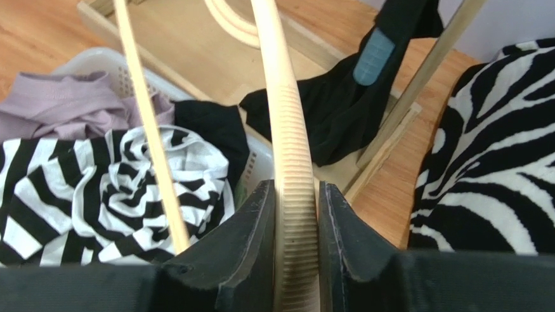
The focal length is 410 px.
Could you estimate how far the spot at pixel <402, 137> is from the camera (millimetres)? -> 703 mm from the camera.
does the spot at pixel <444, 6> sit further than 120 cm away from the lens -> no
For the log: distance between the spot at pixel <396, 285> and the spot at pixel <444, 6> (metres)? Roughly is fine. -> 0.83 m or so.
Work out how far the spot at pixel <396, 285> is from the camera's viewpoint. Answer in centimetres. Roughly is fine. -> I'd say 3 cm.
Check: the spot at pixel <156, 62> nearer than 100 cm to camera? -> yes
